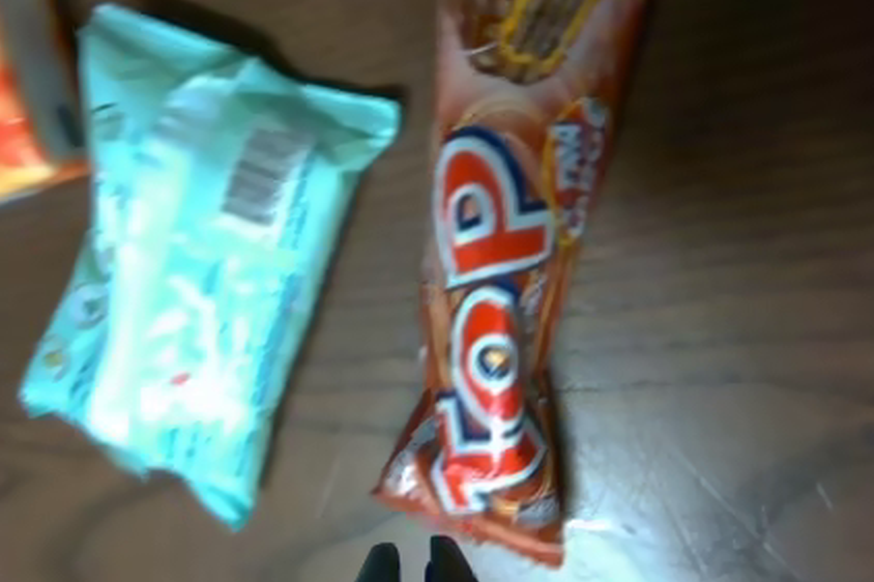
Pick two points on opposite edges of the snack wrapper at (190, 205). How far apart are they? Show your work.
Physical size ~ 11.2 cm
Edges: (101, 441), (248, 56)
Size in pixels = sqrt((248 - 101)**2 + (441 - 56)**2) = 412 px
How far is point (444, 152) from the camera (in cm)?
14.6
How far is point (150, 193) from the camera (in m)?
0.165
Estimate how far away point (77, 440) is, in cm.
23.7
